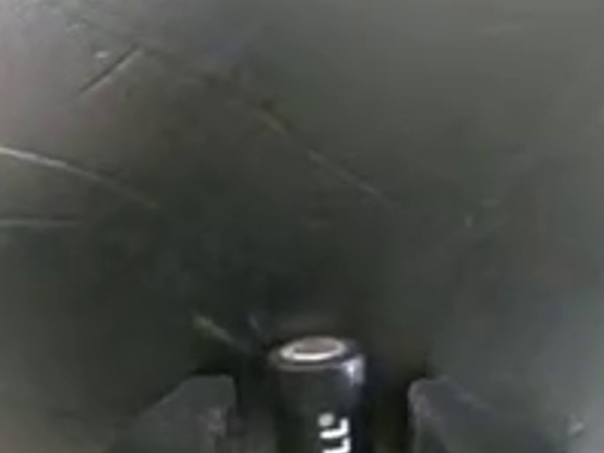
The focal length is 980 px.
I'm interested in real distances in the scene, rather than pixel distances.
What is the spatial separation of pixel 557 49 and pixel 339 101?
2.3 cm

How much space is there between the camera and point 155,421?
0.089m

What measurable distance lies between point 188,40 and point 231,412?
0.038m

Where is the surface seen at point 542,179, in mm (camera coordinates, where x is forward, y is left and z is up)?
(106, -25, 5)

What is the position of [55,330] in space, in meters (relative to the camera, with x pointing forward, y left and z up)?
(0.105, 0.027, -0.011)

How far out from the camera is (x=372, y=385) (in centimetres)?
11.0

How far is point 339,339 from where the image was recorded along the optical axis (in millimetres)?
108

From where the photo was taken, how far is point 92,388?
107 mm

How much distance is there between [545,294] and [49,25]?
60mm

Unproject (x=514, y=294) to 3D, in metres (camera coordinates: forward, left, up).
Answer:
(0.109, -0.023, -0.008)

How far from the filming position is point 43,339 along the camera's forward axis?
10.6 cm

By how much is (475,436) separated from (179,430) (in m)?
0.026

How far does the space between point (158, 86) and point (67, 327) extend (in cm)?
2.8

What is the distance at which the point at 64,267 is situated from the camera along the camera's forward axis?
0.104m

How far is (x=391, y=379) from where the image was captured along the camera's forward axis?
11.0 centimetres

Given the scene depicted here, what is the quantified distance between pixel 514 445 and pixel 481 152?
0.032m

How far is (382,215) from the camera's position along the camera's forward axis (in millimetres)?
105

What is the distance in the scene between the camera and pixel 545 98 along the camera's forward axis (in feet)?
0.340
